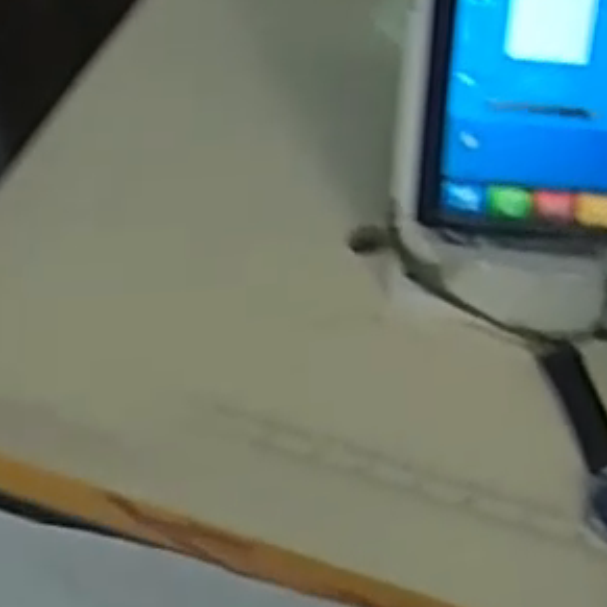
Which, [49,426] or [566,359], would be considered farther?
[49,426]

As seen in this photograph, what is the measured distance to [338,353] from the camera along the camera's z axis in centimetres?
62.9

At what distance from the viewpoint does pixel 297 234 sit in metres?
0.649

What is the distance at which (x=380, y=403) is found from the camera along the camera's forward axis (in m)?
0.614

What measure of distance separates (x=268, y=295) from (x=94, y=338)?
9.7 cm

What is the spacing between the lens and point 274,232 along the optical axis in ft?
2.139

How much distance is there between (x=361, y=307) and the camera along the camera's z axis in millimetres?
628

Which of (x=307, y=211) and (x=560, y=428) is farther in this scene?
(x=307, y=211)

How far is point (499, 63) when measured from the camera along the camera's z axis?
54.5 cm

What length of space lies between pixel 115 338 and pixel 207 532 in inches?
5.67

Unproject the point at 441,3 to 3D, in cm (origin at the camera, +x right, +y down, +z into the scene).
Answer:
(6.0, -13.1, 52.9)

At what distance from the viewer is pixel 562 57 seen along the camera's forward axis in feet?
1.767

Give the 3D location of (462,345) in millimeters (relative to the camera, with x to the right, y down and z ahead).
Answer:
(78, 21, 595)

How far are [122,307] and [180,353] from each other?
0.040m

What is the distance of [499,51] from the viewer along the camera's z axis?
542 mm

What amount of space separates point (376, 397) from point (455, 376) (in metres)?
0.045

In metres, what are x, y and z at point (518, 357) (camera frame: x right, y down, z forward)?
(0.104, 0.026, 0.581)

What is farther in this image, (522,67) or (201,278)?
(201,278)

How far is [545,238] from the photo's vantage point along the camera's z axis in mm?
584

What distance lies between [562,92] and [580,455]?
0.167 meters

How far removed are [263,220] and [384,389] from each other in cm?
11.6
